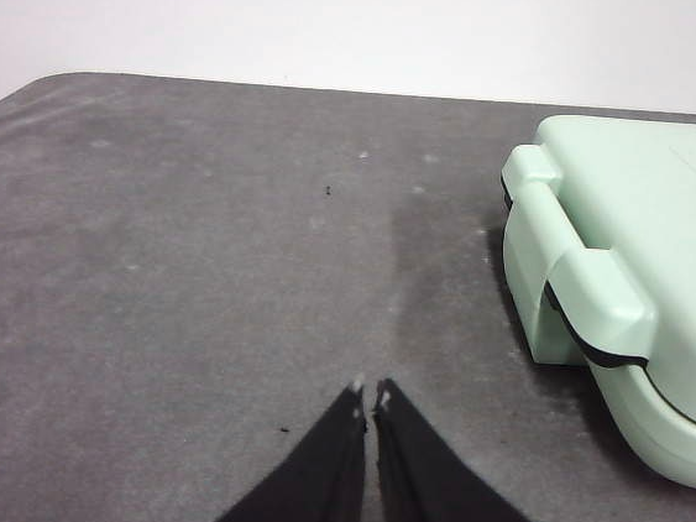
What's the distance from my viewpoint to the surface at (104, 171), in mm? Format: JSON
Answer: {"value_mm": 477}
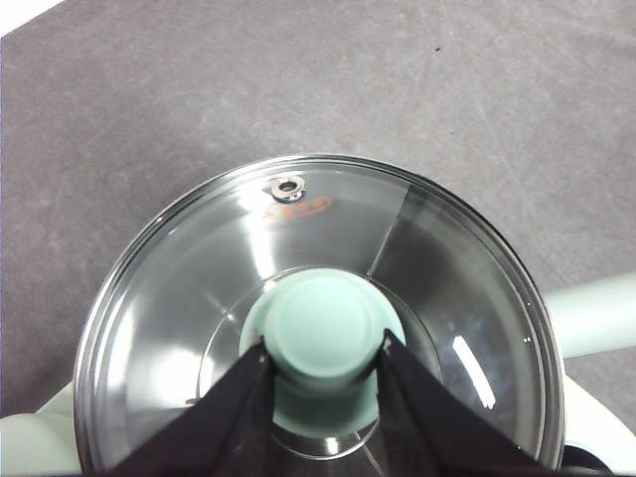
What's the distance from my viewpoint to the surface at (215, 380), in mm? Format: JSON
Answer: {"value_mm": 175}
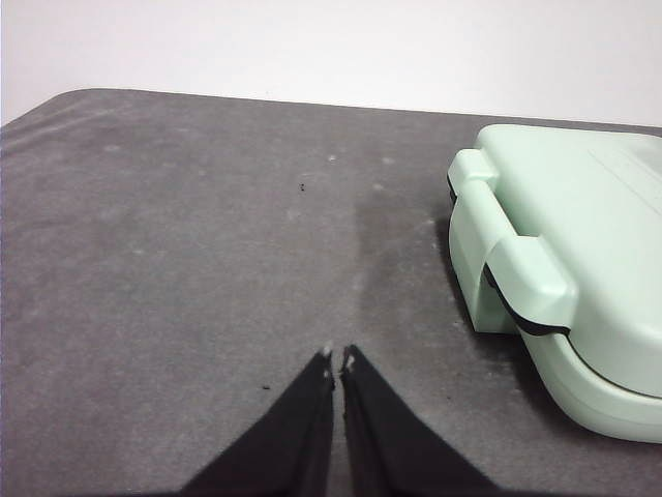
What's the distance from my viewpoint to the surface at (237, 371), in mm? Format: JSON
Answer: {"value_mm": 267}
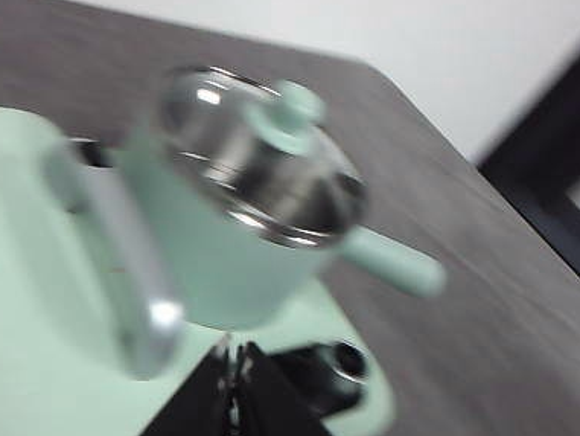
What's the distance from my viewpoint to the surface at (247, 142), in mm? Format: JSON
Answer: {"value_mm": 416}
